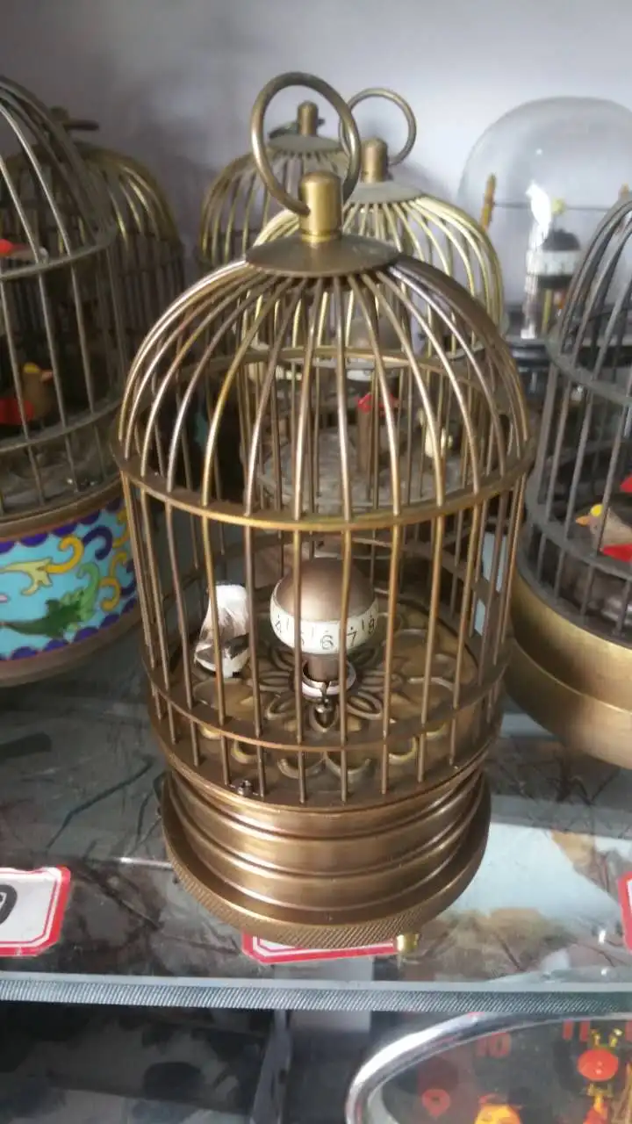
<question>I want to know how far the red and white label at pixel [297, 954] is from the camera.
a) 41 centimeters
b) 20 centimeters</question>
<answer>a</answer>
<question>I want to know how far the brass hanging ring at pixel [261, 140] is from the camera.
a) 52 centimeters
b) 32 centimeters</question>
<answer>b</answer>
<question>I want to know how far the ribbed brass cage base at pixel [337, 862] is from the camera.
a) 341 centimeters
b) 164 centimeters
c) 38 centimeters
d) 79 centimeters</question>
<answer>c</answer>
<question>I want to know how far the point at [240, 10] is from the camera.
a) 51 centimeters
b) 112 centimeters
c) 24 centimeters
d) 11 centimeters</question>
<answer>a</answer>
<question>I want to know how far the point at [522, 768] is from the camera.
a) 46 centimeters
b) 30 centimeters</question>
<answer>a</answer>
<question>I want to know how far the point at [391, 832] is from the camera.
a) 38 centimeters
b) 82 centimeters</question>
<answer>a</answer>
